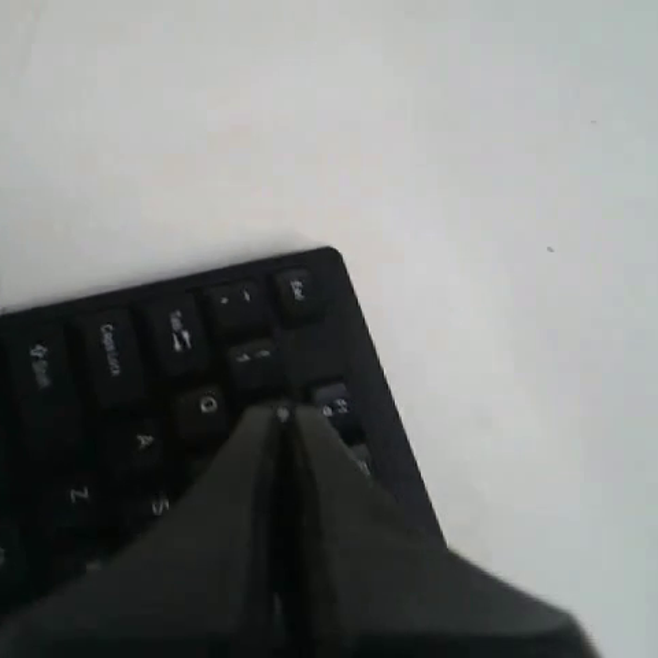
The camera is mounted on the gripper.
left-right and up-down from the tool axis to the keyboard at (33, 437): left 6.2 centimetres and down 2.1 centimetres
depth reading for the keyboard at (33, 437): 17.5 centimetres
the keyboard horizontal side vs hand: left
